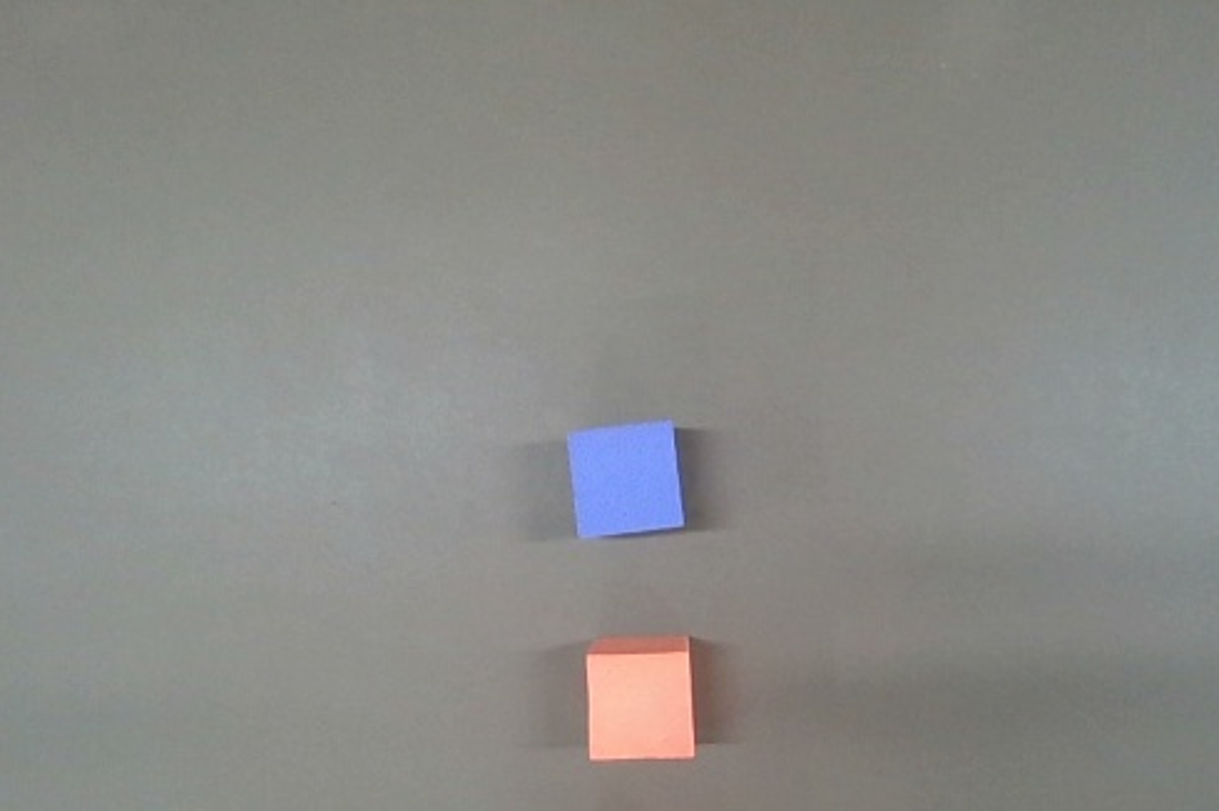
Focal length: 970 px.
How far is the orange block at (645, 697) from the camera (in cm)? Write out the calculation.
Real size ~ 5.7 cm
Opposite edges: (590, 699), (690, 696)
Size in the image = sqrt((690 - 590)**2 + (699 - 696)**2) = 100 px
Distance from the camera = focal length * real size / size in the image = 970 * 5.7 / 100 = 55.3 cm
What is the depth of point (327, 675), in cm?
61.7
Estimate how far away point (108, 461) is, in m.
0.611
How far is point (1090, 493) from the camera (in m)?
0.599
